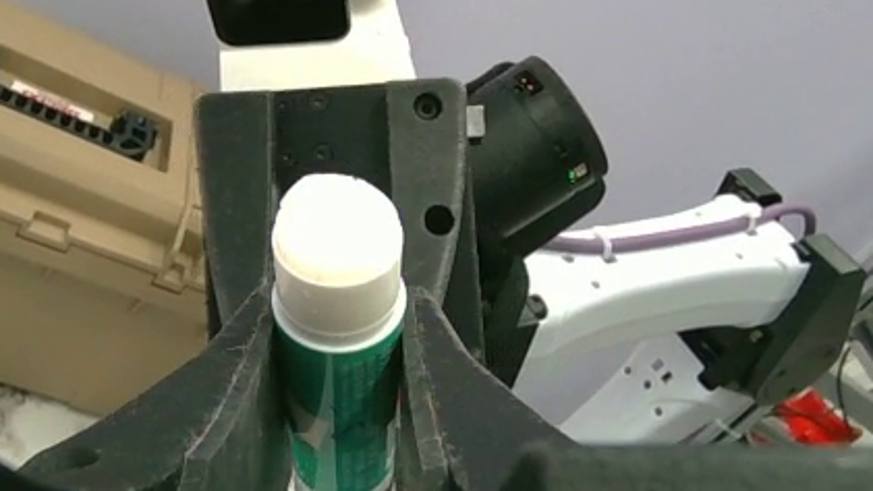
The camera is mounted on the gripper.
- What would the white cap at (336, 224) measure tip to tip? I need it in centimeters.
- 2.4 cm
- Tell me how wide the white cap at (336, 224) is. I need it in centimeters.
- 1.6 cm
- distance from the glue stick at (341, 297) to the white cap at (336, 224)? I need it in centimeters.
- 1.0 cm
